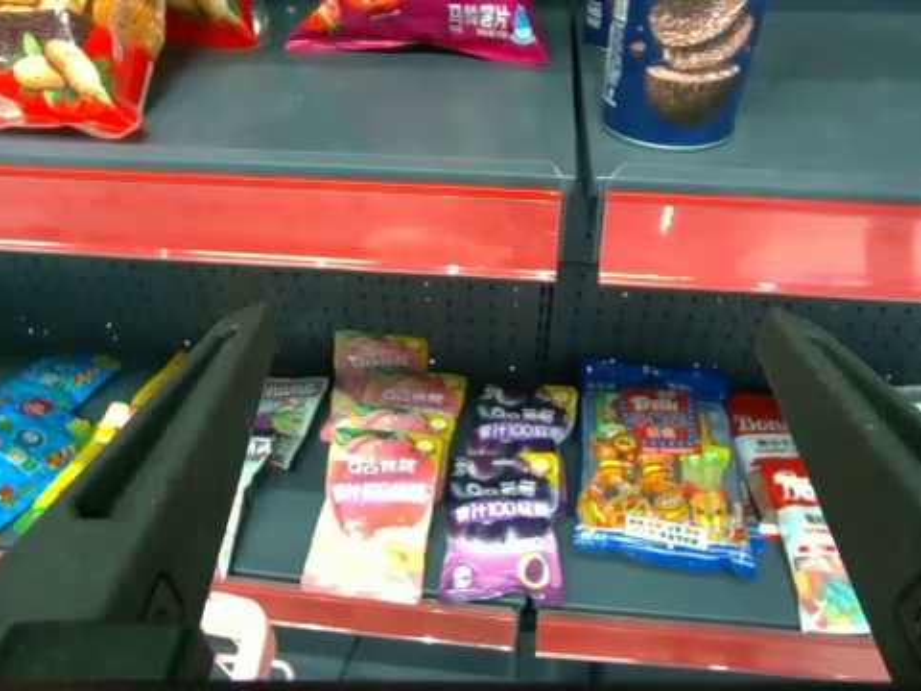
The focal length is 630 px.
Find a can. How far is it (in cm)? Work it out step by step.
Position in the image: (680, 48)
Edge pixels: (608, 61), (745, 78)
Span in the image = √((745 − 608)² + (78 − 61)²) = 138 px
True span ≈ 6.2 cm
Distance from the camera = focal length × true span / span in the image = 630 × 6.2 / 138 = 28.3 cm
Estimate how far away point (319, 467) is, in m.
0.670
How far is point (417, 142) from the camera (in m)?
0.297
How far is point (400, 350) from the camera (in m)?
0.749
